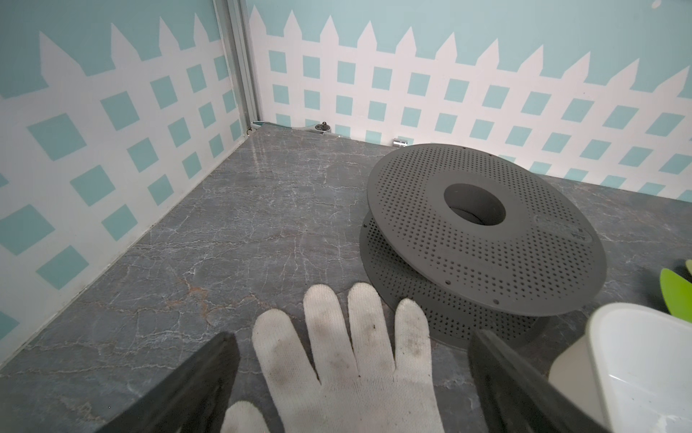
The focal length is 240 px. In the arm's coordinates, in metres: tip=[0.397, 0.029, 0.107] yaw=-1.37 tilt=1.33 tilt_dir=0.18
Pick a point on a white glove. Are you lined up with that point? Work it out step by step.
White glove: at (359, 390)
Spot straight below the gripper: (339, 409)
Error right in the image ≈ 0.013 m
Error up in the image ≈ 0.011 m
Image right, in the arm's axes = (cos(yaw), sin(yaw)) = (cos(-1.37), sin(-1.37)) = (0.199, -0.980)
Image up, in the arm's axes = (-sin(yaw), cos(yaw)) = (0.980, 0.199)
Move = error right × image right + error up × image up = 0.013 × (0.199, -0.980) + 0.011 × (0.980, 0.199) = (0.013, -0.011) m
Goal = tip + move = (0.397, 0.029) + (0.013, -0.011) = (0.410, 0.018) m
Distance to move = √(0.013² + (-0.011)²) = 0.017 m
Lined up (within 0.02 m)? 0.017 < 0.02, so yes
